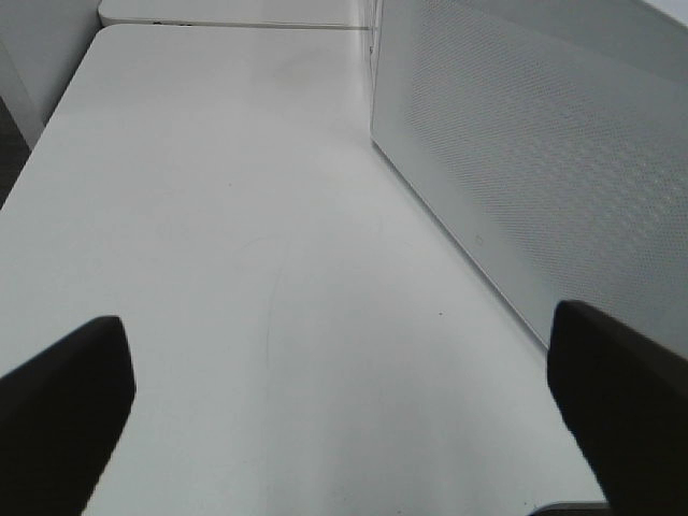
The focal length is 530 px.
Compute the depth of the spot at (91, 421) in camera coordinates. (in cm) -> 10.4
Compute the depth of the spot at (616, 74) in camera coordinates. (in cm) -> 26.3
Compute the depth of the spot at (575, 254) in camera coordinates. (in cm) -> 33.1
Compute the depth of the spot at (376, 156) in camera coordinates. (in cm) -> 54.1
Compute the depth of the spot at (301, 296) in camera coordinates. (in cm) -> 42.6
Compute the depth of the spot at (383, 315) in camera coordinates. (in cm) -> 41.7
